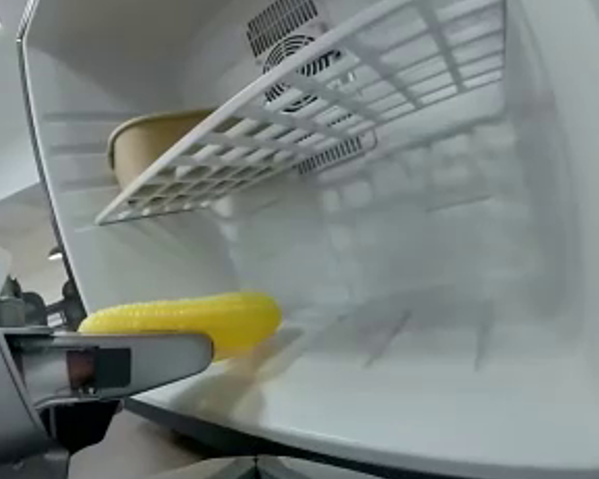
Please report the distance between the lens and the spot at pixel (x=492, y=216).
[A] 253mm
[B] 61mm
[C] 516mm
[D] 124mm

A

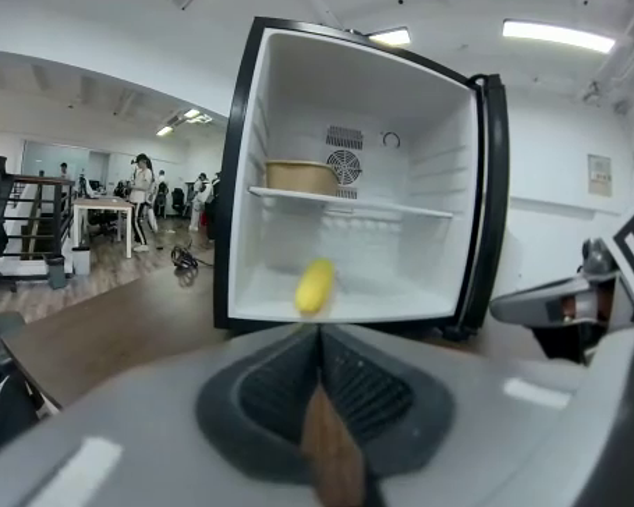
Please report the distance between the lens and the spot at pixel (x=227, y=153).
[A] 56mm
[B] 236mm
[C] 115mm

B

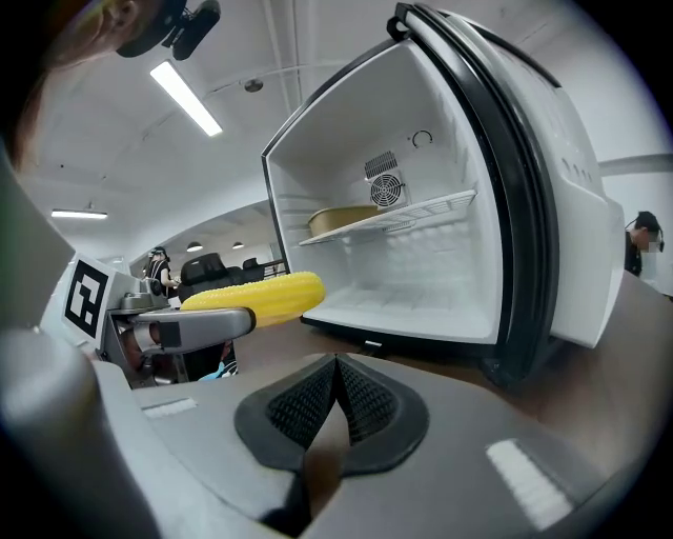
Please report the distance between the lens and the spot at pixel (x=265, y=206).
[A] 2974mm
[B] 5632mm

A

